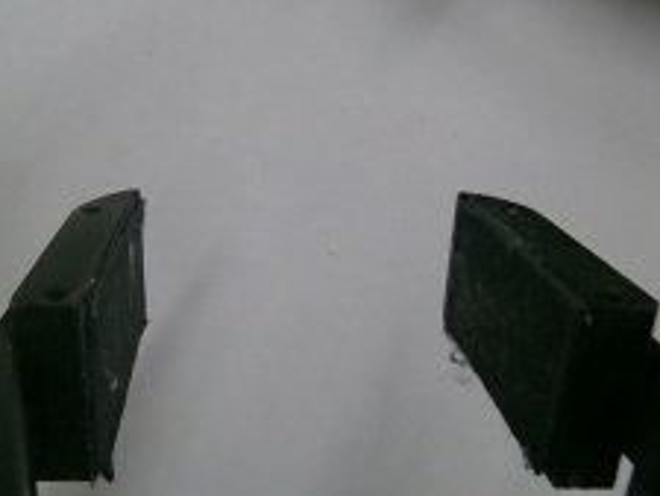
Prompt: Give the depth of the spot at pixel column 148, row 45 relative to the camera. In centimeters, please. Digits only.
Response: 18.3

Prompt: How far is the spot at pixel column 420, row 159 from me, looking through this camera? In centimeters, please. Digits only.
Response: 21.0

Prompt: Compare the depth of the spot at pixel column 570, row 406 and the spot at pixel column 330, row 277; which is closer to the camera?
Response: spot at pixel column 570, row 406

